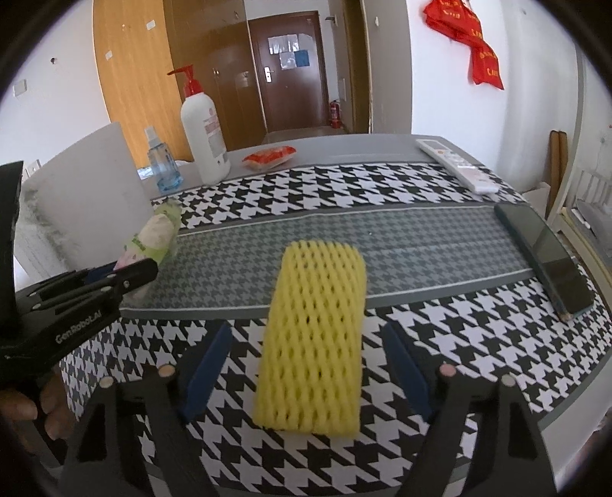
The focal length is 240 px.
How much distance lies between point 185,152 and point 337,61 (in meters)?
2.68

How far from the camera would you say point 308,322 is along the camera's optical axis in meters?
0.11

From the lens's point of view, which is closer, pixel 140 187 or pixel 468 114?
pixel 140 187

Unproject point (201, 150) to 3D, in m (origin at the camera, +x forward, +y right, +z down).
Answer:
(0.287, -0.152, -0.158)

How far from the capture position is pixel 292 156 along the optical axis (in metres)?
0.33

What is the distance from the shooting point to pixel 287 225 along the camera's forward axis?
0.23m

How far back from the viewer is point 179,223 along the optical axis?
0.610 feet

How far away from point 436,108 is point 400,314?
1329 mm

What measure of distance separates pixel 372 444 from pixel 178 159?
1.60 metres

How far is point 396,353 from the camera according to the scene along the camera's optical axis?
3.45 inches

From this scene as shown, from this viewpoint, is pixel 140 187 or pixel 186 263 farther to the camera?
pixel 140 187

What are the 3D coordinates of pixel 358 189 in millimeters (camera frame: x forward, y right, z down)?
(264, 61, -84)

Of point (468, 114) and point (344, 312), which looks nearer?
point (344, 312)

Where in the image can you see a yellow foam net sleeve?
(318, 337)

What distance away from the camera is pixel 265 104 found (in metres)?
3.01

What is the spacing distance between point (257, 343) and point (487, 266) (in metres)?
0.20

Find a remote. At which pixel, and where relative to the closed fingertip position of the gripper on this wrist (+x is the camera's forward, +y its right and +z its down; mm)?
(455, 163), offset (136, 213, -176)

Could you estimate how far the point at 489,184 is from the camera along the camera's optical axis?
22.6cm

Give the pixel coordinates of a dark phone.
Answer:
(547, 256)

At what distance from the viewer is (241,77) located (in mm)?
2015
